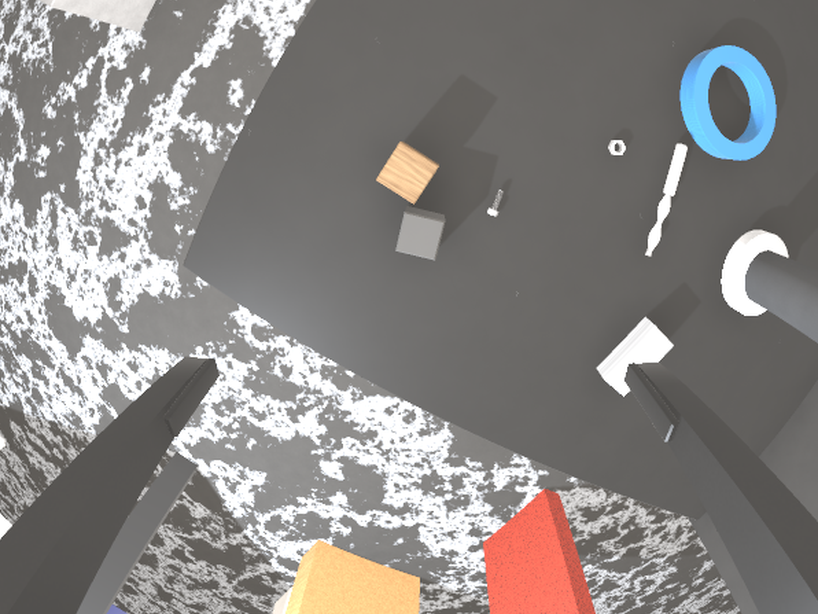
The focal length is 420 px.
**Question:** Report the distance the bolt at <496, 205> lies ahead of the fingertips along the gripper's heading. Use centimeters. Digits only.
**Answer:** 25.0

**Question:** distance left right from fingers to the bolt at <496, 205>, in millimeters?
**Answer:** 59 to the right

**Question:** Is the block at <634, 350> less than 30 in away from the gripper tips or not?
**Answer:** Yep

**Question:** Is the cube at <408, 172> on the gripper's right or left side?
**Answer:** left

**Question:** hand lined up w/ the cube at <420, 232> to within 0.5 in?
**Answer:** Nope

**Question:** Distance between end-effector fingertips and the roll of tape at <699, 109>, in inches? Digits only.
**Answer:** 13.6

